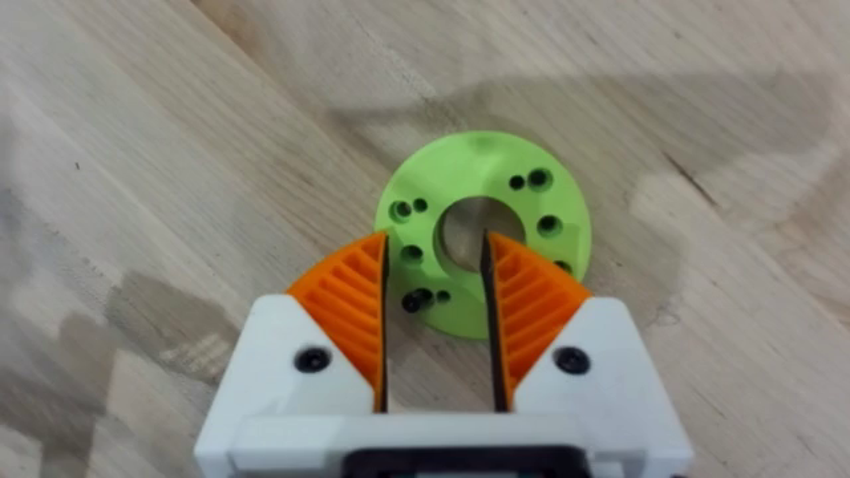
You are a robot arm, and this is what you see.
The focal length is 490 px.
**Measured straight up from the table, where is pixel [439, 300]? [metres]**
0.030

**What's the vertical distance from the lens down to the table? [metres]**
0.213

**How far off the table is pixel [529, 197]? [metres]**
0.033

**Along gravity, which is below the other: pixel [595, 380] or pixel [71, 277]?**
pixel [71, 277]

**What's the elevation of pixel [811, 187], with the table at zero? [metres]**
0.000

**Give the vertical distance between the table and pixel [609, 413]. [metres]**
0.129

